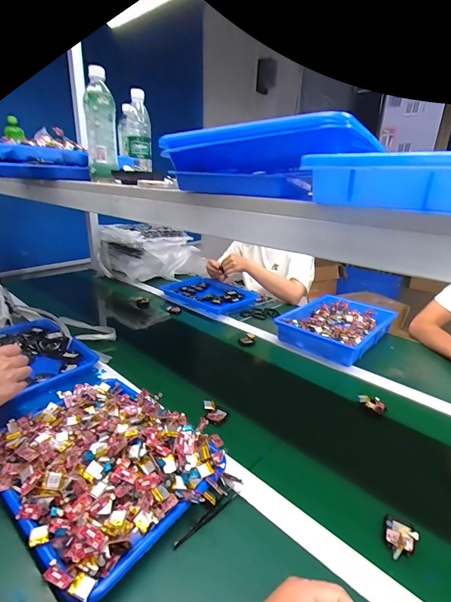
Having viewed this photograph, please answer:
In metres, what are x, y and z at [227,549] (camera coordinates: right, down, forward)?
(0.002, 0.321, 0.415)

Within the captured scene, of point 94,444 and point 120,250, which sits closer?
point 94,444

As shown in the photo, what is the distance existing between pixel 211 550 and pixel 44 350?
0.607 m

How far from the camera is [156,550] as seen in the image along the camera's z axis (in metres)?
0.391

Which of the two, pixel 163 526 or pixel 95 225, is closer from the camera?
pixel 163 526

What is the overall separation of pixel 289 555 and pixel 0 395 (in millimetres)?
471

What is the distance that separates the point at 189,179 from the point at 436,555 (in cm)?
57.0

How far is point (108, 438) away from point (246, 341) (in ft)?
1.643

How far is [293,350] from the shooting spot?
88.9cm

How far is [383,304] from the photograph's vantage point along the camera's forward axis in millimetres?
2399

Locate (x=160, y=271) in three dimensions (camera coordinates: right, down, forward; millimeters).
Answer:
(-270, -123, 1329)

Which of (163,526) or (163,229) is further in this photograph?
(163,229)

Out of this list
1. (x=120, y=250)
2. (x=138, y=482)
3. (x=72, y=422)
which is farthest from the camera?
(x=120, y=250)

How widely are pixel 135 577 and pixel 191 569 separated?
0.220 ft

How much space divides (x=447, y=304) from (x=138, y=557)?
99.1 centimetres

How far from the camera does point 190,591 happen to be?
385 mm

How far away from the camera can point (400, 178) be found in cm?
26.6

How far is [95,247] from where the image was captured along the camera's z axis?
1419 mm

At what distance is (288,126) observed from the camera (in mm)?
333

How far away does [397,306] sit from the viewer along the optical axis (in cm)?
238.3

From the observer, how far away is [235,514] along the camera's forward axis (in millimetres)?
445

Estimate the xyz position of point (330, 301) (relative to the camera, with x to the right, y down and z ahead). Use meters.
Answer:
(0.366, 0.001, 1.114)

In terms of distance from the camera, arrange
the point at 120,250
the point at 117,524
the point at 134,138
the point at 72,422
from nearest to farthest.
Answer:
the point at 117,524, the point at 72,422, the point at 134,138, the point at 120,250
